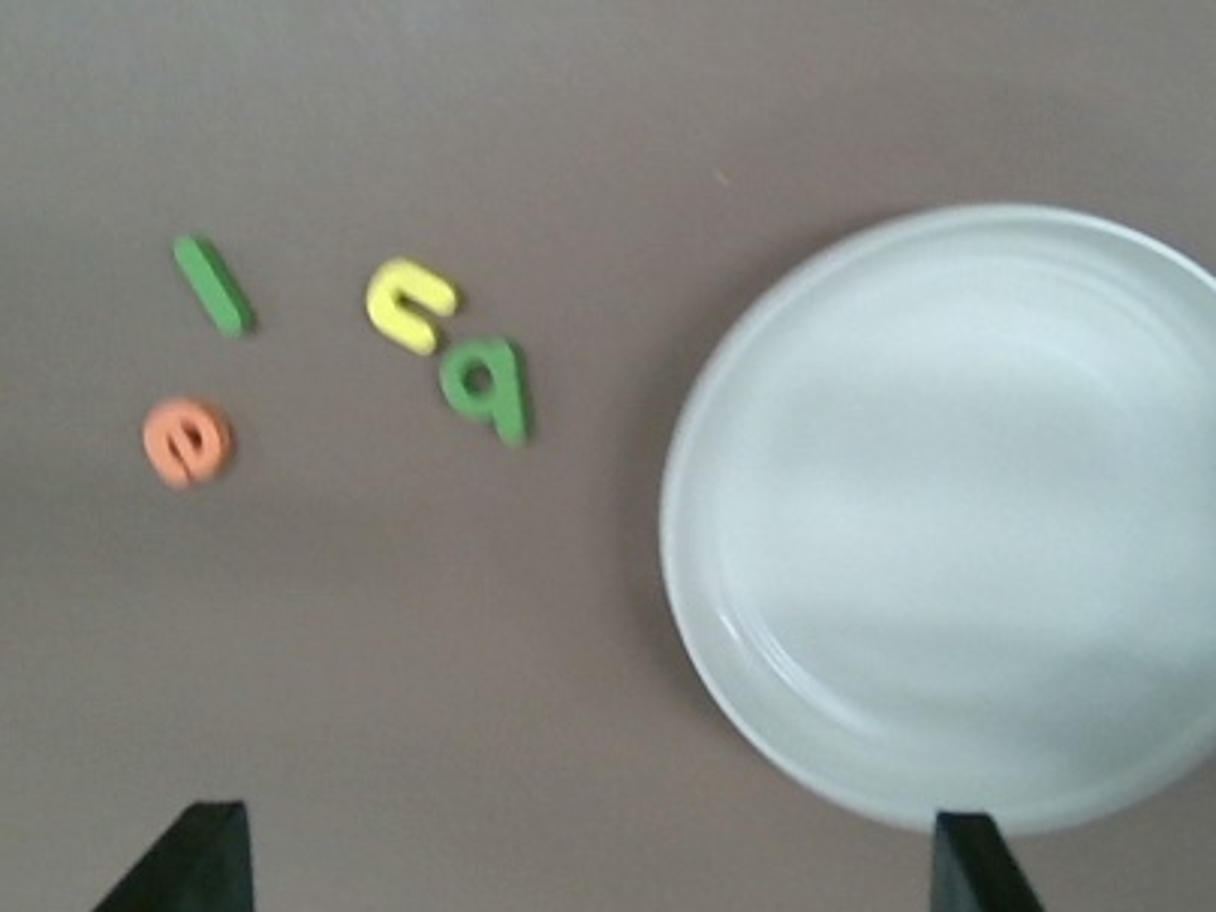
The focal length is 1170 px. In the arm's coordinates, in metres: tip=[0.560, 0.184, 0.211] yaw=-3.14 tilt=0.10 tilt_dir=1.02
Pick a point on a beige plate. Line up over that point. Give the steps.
Beige plate: pixel (994, 519)
Going straight down, the gripper lands at: (670, 483)
Offset right in the image ≈ 0.103 m
Offset up in the image ≈ -0.017 m
Image right, in the arm's axes = (cos(yaw), sin(yaw)) = (cos(-3.14), sin(-3.14)) = (-1.000, -0.002)
Image up, in the arm's axes = (-sin(yaw), cos(yaw)) = (0.002, -1.000)
Move = offset right × image right + offset up × image up = 0.103 × (-1.000, -0.002) + (-0.017) × (0.002, -1.000) = (-0.103, 0.017) m
Goal = tip + move = (0.560, 0.184) + (-0.103, 0.017) = (0.457, 0.201) m
Length of the move = √((-0.103)² + 0.017²) = 0.104 m
Lined up to begin with (within 0.02 m)? 0.104 ≥ 0.02, so no
